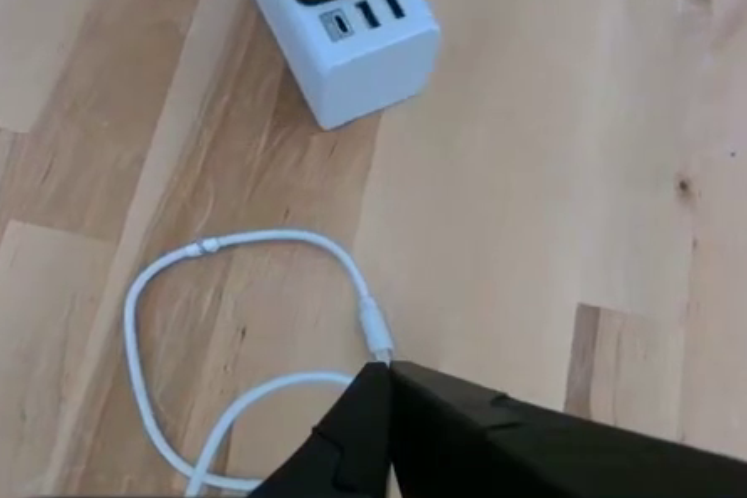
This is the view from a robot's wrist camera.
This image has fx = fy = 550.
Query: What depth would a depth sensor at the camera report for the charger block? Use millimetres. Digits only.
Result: 188
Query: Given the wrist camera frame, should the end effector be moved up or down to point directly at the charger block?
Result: up
